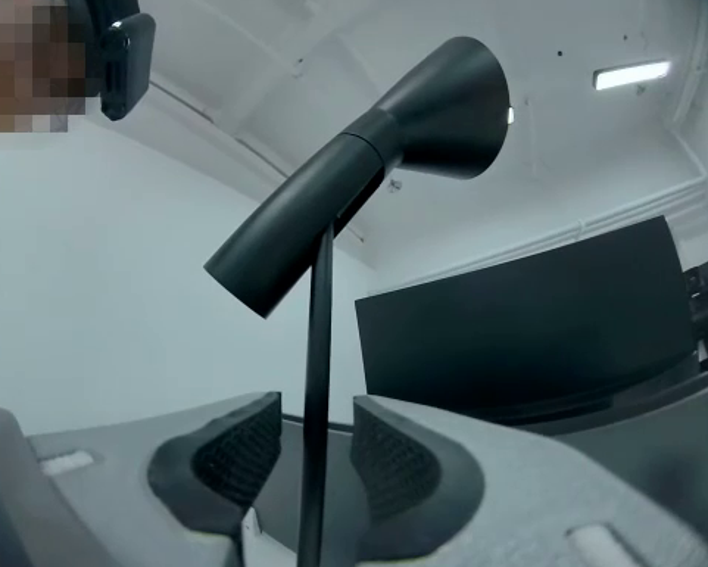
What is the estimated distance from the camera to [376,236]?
12.609 feet

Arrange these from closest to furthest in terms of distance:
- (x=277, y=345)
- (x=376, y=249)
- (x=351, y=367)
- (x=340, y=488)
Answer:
(x=340, y=488) < (x=277, y=345) < (x=351, y=367) < (x=376, y=249)

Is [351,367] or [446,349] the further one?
[351,367]

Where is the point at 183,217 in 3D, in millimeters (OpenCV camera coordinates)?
(-1145, -470, 1211)

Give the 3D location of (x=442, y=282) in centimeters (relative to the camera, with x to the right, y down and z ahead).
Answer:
(15.3, -0.3, 38.4)

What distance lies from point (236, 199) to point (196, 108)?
1.276 meters

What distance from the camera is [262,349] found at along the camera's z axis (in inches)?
58.82

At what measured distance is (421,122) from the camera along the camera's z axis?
140mm

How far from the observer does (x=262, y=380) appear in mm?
1414

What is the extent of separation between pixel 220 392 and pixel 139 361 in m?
0.520

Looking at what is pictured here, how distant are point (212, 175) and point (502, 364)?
8.141 ft

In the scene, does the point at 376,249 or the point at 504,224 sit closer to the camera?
the point at 504,224

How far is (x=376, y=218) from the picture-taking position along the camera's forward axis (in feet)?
12.064

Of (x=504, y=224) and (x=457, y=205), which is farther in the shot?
(x=457, y=205)

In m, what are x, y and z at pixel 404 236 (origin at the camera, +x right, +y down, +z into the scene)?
(0.802, -0.743, 3.542)

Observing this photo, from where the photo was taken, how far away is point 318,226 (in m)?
0.117

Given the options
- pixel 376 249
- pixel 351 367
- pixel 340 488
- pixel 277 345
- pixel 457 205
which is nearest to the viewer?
pixel 340 488

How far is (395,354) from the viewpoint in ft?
1.322

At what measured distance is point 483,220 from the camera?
2.925 meters

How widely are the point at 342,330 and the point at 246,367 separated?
4.142 feet

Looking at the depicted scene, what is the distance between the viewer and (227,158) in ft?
6.467

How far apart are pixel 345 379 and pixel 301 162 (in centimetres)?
270.4

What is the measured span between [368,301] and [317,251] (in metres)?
0.336
